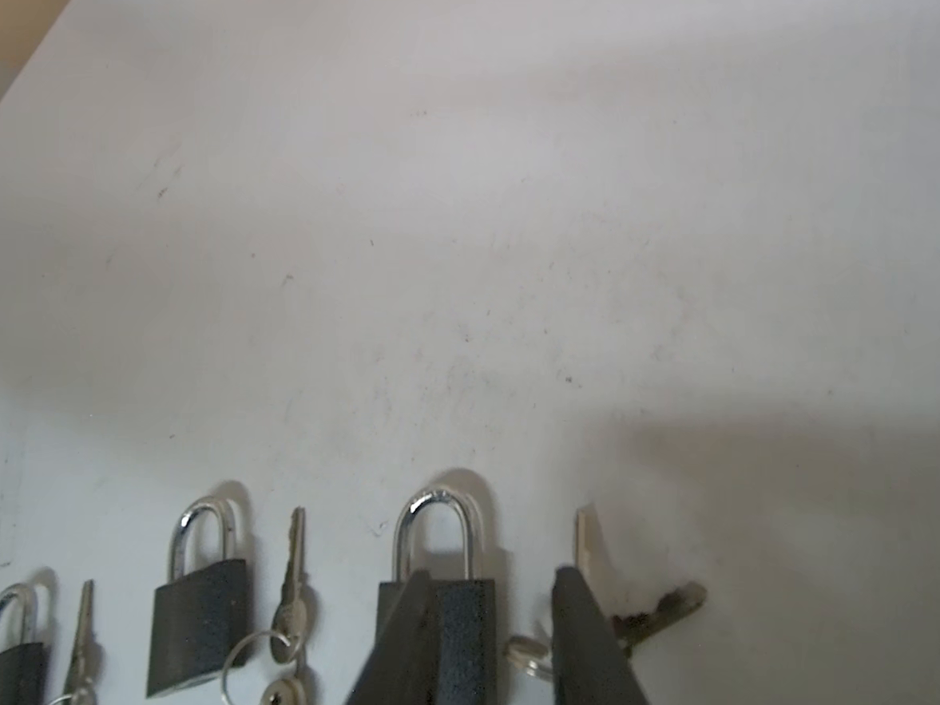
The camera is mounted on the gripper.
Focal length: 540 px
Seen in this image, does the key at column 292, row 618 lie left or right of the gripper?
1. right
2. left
2. left
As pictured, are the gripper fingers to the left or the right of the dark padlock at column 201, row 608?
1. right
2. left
1. right
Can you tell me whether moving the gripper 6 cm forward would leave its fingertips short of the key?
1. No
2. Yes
1. No
